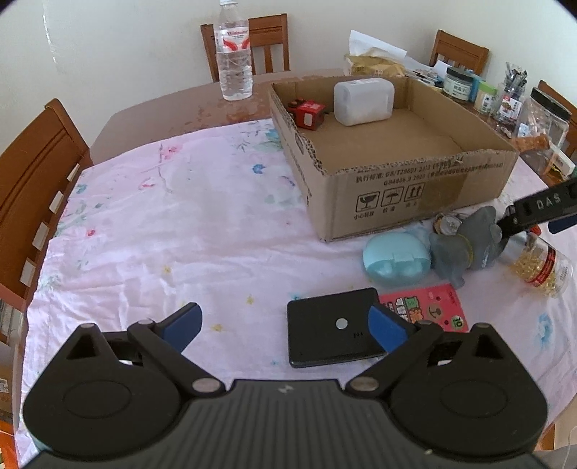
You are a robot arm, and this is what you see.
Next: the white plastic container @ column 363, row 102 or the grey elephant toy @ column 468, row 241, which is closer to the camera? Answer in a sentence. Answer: Between the white plastic container @ column 363, row 102 and the grey elephant toy @ column 468, row 241, the one that comes first in depth is the grey elephant toy.
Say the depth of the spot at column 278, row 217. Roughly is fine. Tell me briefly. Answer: The spot at column 278, row 217 sits 26cm from the camera.
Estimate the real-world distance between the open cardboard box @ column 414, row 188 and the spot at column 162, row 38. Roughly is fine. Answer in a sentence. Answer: As the crow flies, the open cardboard box @ column 414, row 188 to the spot at column 162, row 38 is 125cm.
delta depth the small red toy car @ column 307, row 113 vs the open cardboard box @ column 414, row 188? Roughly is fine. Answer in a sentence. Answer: The difference in camera distance, the small red toy car @ column 307, row 113 minus the open cardboard box @ column 414, row 188, is 12cm.
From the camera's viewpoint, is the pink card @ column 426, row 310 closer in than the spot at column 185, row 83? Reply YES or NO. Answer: YES
